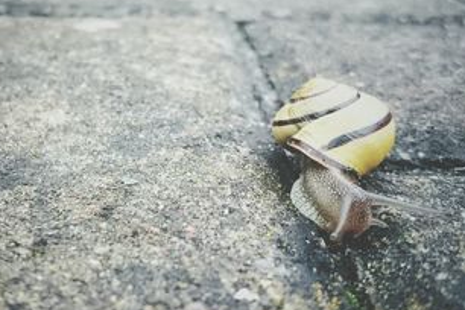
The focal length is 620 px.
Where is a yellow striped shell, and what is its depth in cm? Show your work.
Position in the image: (336, 126)
Edge pixels: (277, 111), (394, 142)
Size in pixels = √((394 − 277)² + (142 − 111)²) = 121 px
Real size ≈ 2.4 cm
Distance from the camera = focal length × real size ÷ size in pixels = 620 × 2.4 ÷ 121 = 12.3 cm
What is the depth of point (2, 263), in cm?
10.1
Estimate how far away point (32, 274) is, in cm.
10.0
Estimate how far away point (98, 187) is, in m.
0.12
